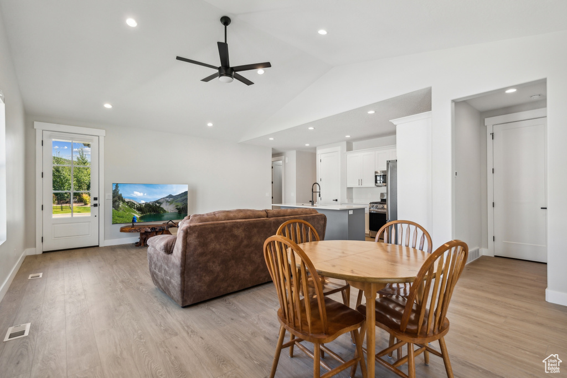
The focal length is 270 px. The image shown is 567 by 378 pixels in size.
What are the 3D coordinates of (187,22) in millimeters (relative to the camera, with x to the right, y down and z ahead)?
(-1169, -2033, 3277)

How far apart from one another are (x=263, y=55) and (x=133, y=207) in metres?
3.93

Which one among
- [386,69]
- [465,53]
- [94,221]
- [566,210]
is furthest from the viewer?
[94,221]

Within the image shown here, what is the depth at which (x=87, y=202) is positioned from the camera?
17.1 ft

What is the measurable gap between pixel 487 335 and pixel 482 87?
2.67 metres

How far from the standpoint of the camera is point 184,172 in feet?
21.2

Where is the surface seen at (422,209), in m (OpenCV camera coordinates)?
(2.08, 0.31, 4.01)

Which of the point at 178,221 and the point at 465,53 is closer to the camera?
the point at 465,53

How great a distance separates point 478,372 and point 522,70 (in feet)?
9.87

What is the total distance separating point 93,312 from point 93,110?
3865 mm

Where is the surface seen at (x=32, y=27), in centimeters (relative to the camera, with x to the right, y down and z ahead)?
(-282, -182, 301)

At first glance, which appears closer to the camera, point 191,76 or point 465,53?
point 465,53

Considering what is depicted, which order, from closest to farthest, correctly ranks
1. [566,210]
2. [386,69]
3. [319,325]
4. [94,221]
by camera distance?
[319,325]
[566,210]
[386,69]
[94,221]

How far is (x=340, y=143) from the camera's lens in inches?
289

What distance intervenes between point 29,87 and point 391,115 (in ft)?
19.1

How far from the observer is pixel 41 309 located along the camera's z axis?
2566 millimetres

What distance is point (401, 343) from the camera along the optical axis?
154 cm

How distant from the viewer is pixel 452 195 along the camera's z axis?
342 centimetres

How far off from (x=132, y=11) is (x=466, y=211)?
5.13 m

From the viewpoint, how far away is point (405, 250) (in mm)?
1979

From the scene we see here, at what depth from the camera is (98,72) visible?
12.7 ft

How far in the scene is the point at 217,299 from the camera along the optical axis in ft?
9.19

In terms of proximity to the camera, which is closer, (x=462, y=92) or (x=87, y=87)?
(x=462, y=92)
